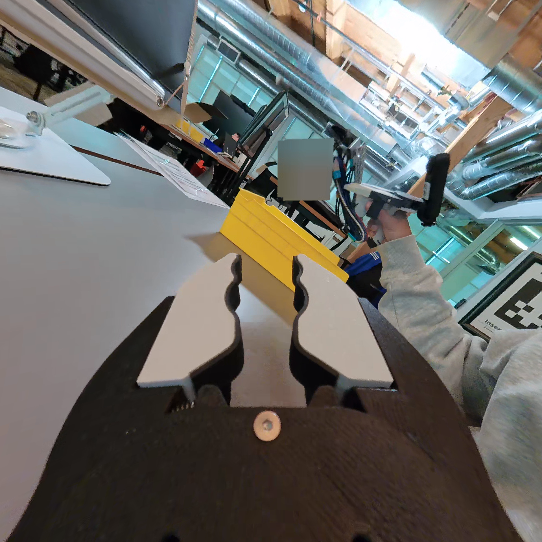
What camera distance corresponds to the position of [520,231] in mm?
3196

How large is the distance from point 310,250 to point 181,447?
1.377 feet

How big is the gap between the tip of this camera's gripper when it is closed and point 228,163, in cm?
383.8

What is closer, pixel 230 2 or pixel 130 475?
pixel 130 475

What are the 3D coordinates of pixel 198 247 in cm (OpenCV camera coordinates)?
(-11.6, -3.7, 36.3)

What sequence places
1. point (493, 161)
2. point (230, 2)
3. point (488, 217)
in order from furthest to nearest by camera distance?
1. point (230, 2)
2. point (488, 217)
3. point (493, 161)

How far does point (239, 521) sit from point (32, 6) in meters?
0.313

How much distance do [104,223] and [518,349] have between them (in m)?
0.549

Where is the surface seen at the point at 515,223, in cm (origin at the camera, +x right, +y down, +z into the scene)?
(317.3, -61.8, 295.4)

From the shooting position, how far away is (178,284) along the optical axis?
0.839 feet

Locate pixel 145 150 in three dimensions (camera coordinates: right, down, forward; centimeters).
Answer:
(-35.8, -34.4, 64.9)

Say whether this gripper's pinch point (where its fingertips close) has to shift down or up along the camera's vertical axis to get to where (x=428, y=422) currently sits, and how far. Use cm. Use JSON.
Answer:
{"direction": "down", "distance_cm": 4.5}

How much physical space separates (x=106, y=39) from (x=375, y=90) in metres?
4.872

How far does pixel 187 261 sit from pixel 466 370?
0.470 meters

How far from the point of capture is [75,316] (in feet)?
0.512

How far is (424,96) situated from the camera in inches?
125.65

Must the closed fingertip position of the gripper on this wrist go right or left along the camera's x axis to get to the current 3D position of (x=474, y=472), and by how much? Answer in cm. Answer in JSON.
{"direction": "right", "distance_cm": 4.3}

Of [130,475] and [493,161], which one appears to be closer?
[130,475]

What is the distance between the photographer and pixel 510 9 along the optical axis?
2.115 metres

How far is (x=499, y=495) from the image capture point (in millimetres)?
222

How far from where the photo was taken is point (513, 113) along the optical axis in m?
2.385

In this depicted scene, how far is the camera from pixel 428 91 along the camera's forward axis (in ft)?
11.252

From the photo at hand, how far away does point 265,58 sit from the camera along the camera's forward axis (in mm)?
4818

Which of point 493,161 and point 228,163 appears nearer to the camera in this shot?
point 493,161

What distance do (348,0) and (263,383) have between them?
11.224 feet

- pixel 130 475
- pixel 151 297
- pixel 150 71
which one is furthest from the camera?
pixel 150 71

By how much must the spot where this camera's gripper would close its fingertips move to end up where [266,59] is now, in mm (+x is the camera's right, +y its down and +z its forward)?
(-86, -4489, 4697)
